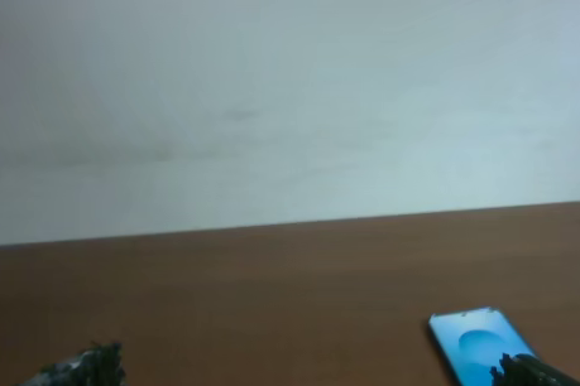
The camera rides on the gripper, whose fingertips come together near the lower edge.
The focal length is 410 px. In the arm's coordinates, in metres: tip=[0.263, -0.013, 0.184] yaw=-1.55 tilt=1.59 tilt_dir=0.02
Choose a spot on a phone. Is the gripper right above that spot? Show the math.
Phone: at (475, 333)
Going straight down, the gripper lands: below the image
Offset right in the image ≈ 0.135 m
Offset up in the image ≈ 0.232 m
Image right, in the arm's axes = (cos(yaw), sin(yaw)) = (cos(-1.55), sin(-1.55)) = (0.021, -1.000)
Image up, in the arm's axes = (-sin(yaw), cos(yaw)) = (1.000, 0.021)
Move = offset right × image right + offset up × image up = 0.135 × (0.021, -1.000) + 0.232 × (1.000, 0.021) = (0.235, -0.130) m
Target = tip + move = (0.263, -0.013) + (0.235, -0.130) = (0.498, -0.143) m
Length of the move = √(0.235² + (-0.130)²) = 0.269 m
Lined up (within 0.02 m)? 0.269 ≥ 0.02, so no
